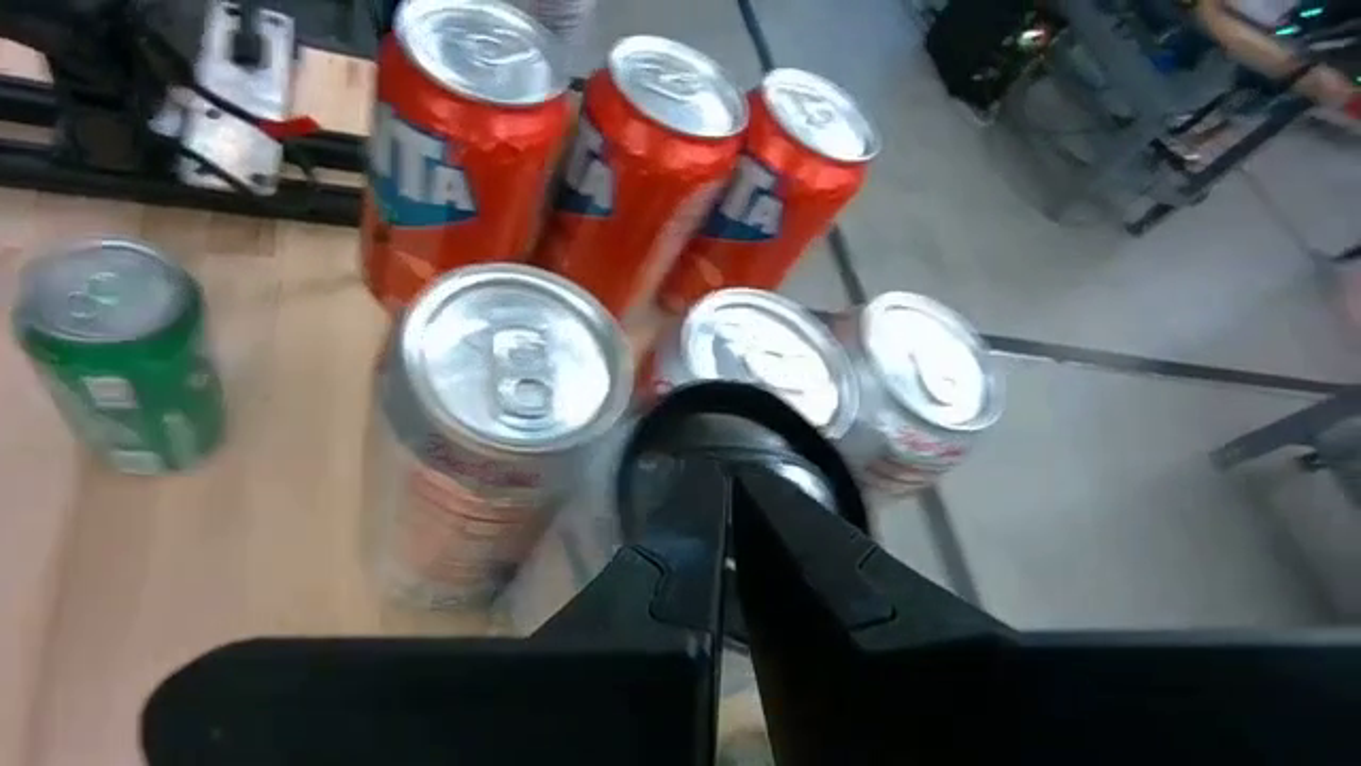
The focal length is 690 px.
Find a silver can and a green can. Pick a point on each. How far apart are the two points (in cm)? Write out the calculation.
Silver can: pixel (502, 379), depth ~ 16.1 cm
Green can: pixel (111, 301), depth ~ 27.5 cm
Offset in the image plane ~ 18.9 cm
Depth offset = 27.5 - 16.1 = 11.4 cm
Distance = sqrt(offset in the image plane**2 + depth offset**2) = sqrt(18.9**2 + 11.4**2) = 22.1 cm
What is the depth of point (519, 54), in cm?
22.7
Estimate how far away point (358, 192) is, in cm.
47.9
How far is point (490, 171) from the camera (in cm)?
22.6
